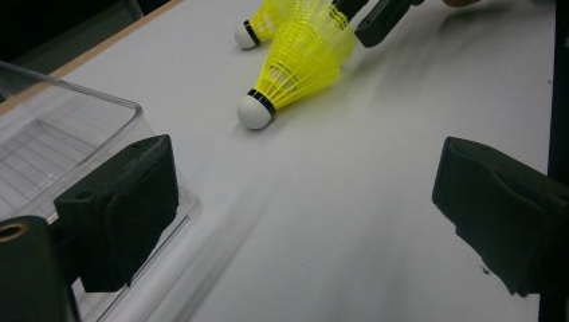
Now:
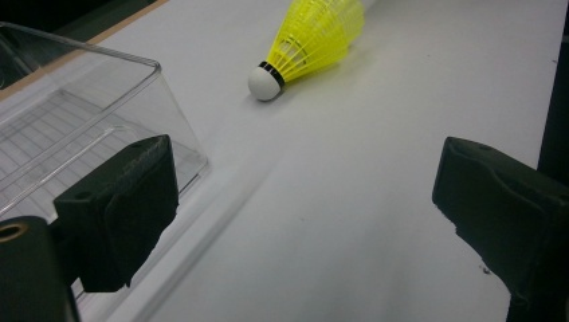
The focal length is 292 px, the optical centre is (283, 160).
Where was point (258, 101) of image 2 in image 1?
[248, 130]
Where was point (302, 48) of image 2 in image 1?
[293, 75]
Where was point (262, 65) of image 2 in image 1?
[251, 93]
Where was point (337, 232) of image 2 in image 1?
[342, 281]
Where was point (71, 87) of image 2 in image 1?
[48, 119]
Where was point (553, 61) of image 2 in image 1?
[548, 81]
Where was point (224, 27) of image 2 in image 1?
[210, 48]
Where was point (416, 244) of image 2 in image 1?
[428, 293]
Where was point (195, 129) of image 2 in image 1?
[182, 163]
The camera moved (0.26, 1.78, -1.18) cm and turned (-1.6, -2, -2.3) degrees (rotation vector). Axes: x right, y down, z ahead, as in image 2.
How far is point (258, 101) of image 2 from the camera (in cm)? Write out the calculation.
Match in image 1: (248, 130)
Lens distortion: small
Without the rotation = (248, 130) rotated by (1.6, 2, 2.3) degrees = (260, 121)
Shift in y = 121 − 101 = 20 px
Pixels from centre = 121 − 160 = -39 px
Depth = (focal length × move down − pixels from centre × move ahead) ÷ shift = (292 × 1.78 − (-39) × (-1.18)) ÷ 20 = (519.76 − 46.02) ÷ 20 = 473.74 ÷ 20 = 23.7 cm
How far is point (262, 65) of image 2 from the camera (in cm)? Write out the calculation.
Match in image 1: (251, 93)
Lens distortion: small
Without the rotation = (251, 93) rotated by (1.6, 2, 2.3) degrees = (264, 84)
Shift in y = 84 − 65 = 19 px
Pixels from centre = 84 − 160 = -76 px
Depth = (focal length × move down − pixels from centre × move ahead) ÷ shift = (292 × 1.78 − (-76) × (-1.18)) ÷ 19 = (519.76 − 89.68) ÷ 19 = 430.08 ÷ 19 = 22.6 cm
